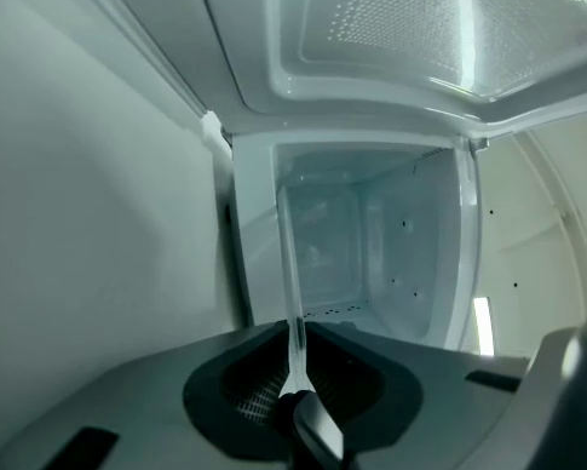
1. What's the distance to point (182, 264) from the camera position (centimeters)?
8.9 cm
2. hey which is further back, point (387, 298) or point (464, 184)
point (387, 298)
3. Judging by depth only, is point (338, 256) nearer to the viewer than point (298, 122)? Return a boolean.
false
